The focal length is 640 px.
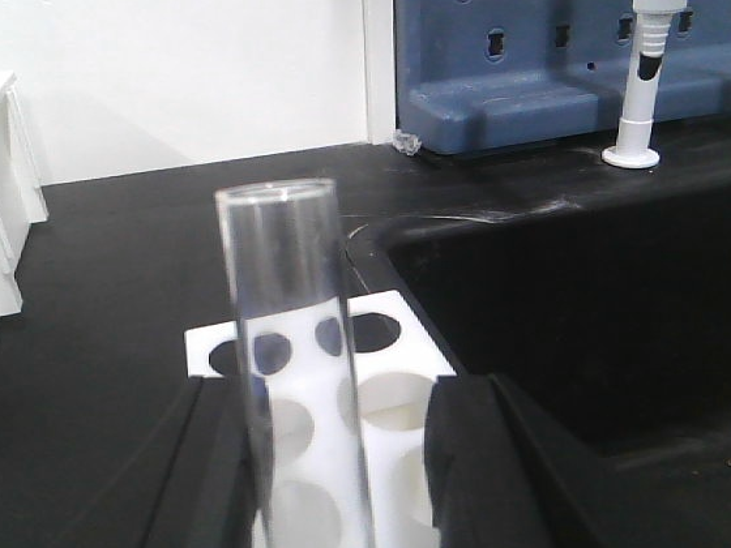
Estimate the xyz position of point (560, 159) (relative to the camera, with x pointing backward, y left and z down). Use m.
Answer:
(-0.563, -0.168, -0.099)

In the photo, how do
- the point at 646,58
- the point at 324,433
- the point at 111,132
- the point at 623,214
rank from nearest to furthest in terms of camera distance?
the point at 324,433 < the point at 646,58 < the point at 623,214 < the point at 111,132

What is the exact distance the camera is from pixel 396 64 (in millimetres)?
595

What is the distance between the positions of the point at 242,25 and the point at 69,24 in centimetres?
13.9

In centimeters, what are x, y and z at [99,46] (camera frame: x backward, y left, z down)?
(-53.2, 22.2, -19.1)

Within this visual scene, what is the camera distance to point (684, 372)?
2.091 feet

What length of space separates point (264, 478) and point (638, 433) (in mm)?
639

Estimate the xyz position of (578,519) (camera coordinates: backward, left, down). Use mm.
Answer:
(-74, -24, 27)

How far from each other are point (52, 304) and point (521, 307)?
32.9 cm

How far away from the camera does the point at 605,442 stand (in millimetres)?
658

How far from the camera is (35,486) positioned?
0.893 ft

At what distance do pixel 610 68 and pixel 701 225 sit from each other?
0.197 m

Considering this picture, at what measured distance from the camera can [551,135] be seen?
0.562m

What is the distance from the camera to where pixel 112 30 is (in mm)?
529

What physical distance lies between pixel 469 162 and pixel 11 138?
0.363 metres

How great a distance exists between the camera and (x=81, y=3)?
0.513 m

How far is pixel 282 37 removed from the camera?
570 millimetres

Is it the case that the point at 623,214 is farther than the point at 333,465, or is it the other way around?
the point at 623,214

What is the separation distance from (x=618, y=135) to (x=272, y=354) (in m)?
0.515

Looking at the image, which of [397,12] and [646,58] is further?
[397,12]

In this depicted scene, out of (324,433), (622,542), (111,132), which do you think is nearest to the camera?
(622,542)

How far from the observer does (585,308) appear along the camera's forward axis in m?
0.533
